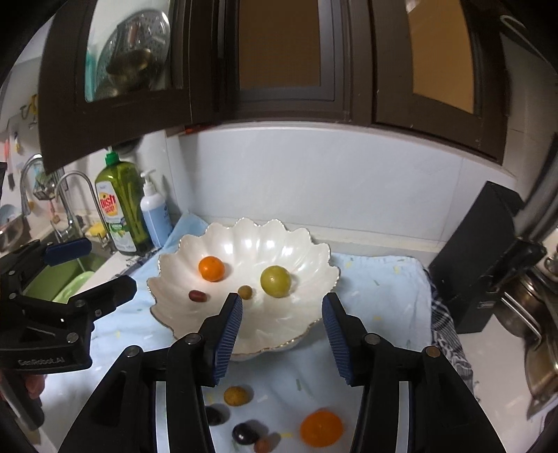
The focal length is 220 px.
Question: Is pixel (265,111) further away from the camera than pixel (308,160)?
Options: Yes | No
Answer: Yes

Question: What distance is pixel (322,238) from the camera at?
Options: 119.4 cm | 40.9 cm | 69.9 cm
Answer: 40.9 cm

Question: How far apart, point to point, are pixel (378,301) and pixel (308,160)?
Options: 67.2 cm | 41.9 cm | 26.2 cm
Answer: 26.2 cm

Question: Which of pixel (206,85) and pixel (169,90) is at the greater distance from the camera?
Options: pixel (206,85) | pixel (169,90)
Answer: pixel (206,85)

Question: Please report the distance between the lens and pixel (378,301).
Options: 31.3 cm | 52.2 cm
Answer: 31.3 cm

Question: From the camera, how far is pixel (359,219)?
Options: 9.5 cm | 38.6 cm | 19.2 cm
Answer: 38.6 cm

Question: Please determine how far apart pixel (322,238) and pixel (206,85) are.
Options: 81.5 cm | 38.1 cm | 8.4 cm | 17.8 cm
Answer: 38.1 cm

